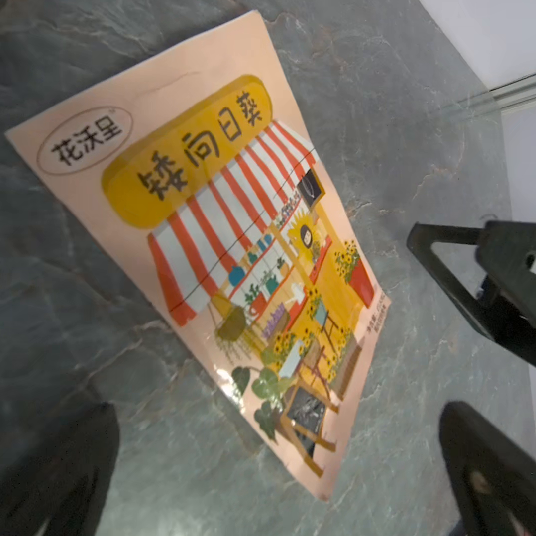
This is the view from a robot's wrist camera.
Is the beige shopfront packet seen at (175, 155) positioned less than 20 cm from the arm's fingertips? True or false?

True

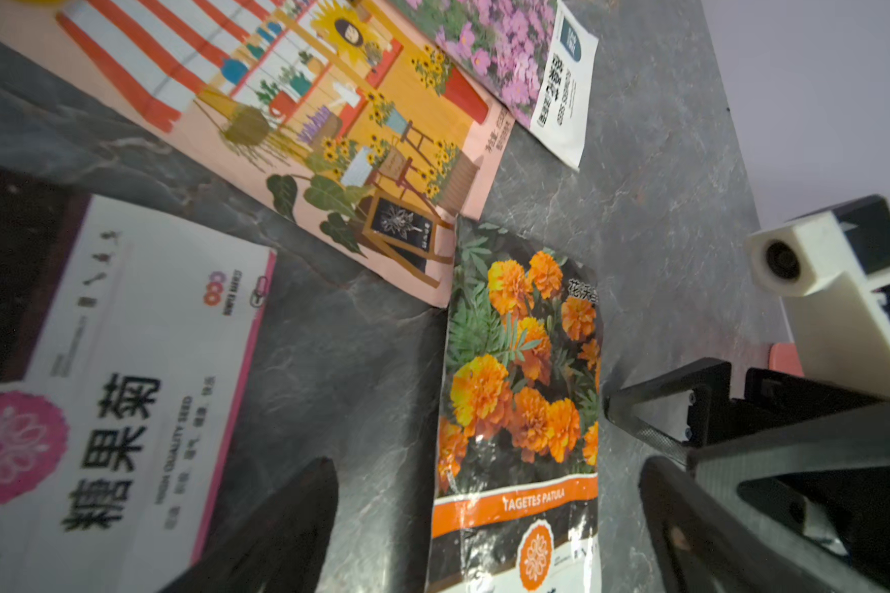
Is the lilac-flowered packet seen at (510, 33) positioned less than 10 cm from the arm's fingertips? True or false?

False

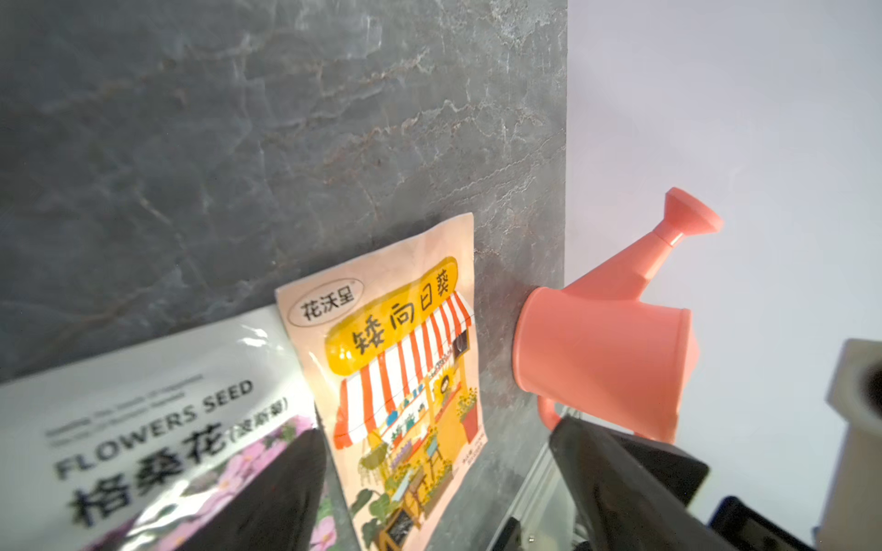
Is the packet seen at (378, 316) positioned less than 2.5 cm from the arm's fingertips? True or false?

False

